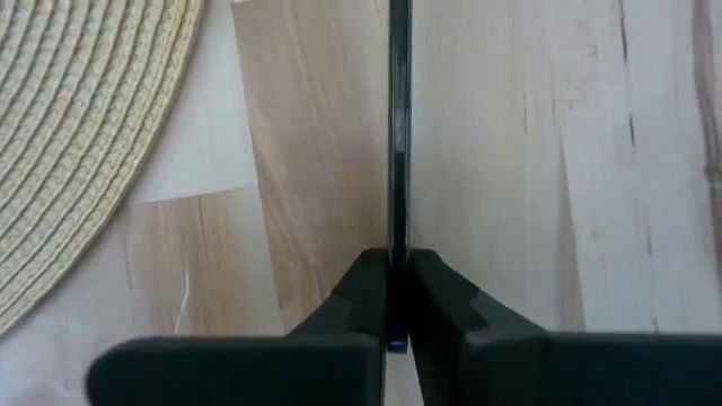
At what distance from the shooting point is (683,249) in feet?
0.280

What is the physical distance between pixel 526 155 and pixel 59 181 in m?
0.112

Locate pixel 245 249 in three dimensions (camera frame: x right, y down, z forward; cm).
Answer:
(-2.8, 1.1, 9.1)

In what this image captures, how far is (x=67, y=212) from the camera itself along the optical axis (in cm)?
9.0

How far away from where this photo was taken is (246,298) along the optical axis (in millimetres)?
93

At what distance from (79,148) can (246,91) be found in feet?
0.142

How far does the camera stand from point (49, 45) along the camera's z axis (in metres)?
0.085

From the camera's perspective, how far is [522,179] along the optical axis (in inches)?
3.31

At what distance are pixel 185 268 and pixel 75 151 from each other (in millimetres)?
39

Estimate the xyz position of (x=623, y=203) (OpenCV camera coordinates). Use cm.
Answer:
(6.2, 0.0, 8.4)

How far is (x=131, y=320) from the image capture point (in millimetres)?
94

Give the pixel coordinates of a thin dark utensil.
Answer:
(397, 124)

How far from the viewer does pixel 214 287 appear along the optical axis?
92mm

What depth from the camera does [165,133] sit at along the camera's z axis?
8.7 cm

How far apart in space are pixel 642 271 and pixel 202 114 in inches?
4.35
